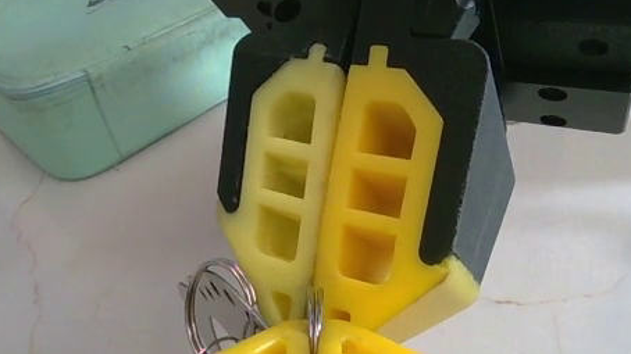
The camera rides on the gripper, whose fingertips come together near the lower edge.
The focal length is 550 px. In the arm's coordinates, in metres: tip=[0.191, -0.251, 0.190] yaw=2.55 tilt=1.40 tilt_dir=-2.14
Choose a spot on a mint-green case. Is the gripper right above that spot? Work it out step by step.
Mint-green case: at (91, 61)
Spot straight below the gripper: below the image
Gap right in the image: about -0.174 m
Gap up in the image: about 0.307 m
Image right, in the arm's axes = (cos(yaw), sin(yaw)) = (cos(2.55), sin(2.55)) = (-0.830, 0.558)
Image up, in the arm's axes = (-sin(yaw), cos(yaw)) = (-0.558, -0.830)
Move = gap right * image right + gap up * image up = -0.174 * (-0.830, 0.558) + 0.307 * (-0.558, -0.830) = (-0.027, -0.352) m
Target = tip + move = (0.191, -0.251) + (-0.027, -0.352) = (0.164, -0.603) m
Distance to move = sqrt((-0.027)^2 + (-0.352)^2) = 0.353 m
Lined up (within 0.02 m)? 0.353 >= 0.02, so no
